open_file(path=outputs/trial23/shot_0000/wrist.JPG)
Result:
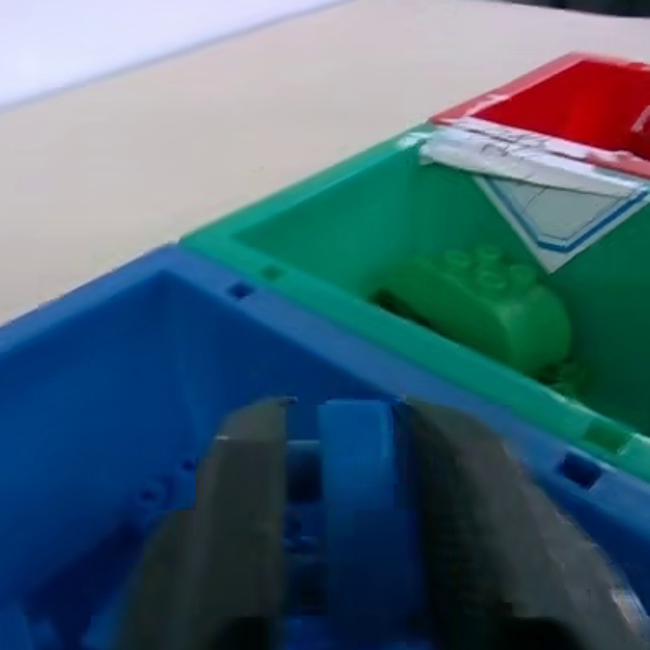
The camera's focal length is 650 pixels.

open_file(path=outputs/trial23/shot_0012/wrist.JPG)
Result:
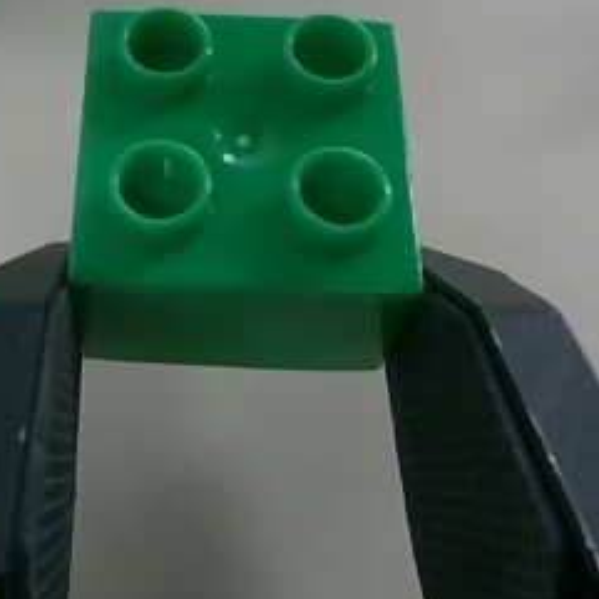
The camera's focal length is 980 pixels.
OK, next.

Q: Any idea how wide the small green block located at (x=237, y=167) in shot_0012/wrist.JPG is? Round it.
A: That'd be about 0.03 metres.
